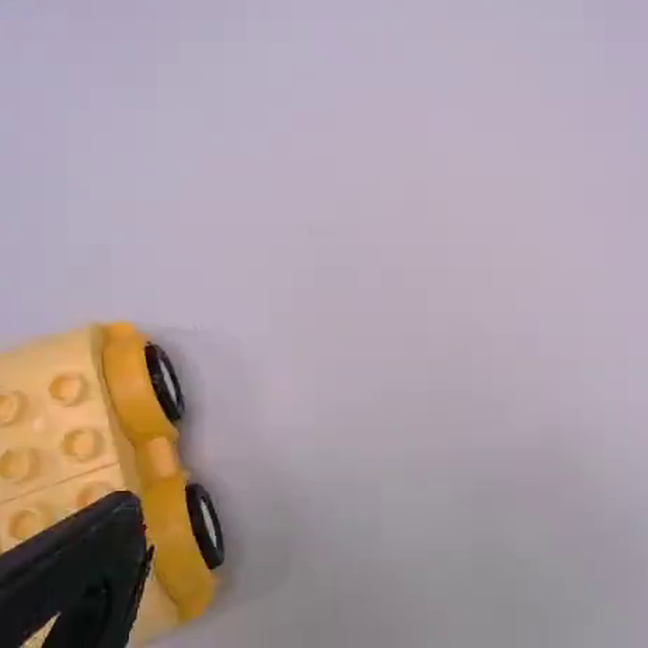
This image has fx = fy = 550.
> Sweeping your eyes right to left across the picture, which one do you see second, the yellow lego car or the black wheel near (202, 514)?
The yellow lego car.
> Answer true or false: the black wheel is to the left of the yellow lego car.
False.
